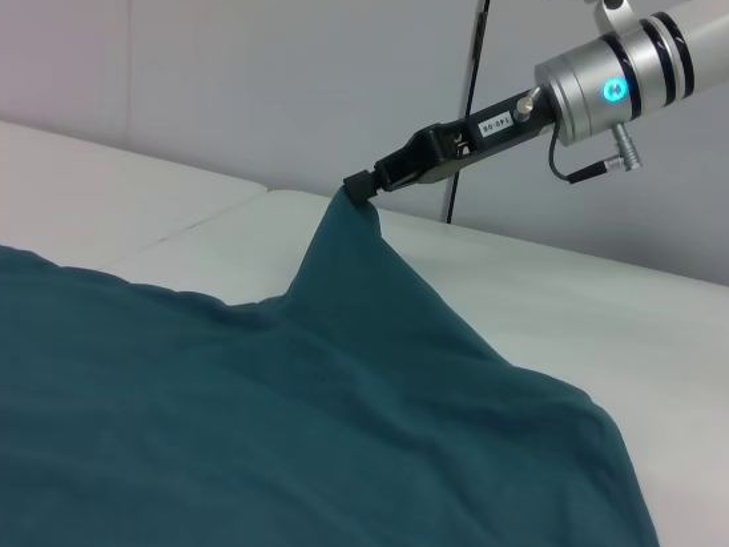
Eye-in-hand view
more distant of the wall at (190, 64) / the blue shirt at (258, 451) - The wall.
measured depth of the point at (624, 494) - 40.4 centimeters.
measured distance the wall at (190, 64) to the blue shirt at (258, 451) - 57.9 centimeters.
true distance the point at (411, 447) to the point at (624, 494) - 10.7 centimeters.
closest to lens, the point at (700, 45) or the point at (209, 284) - The point at (700, 45).
front-most of the point at (250, 510), the point at (411, 447) - The point at (250, 510).
the point at (520, 131) depth (from camera) - 50.2 centimeters.
the point at (197, 453) distance to camera - 39.7 centimeters.
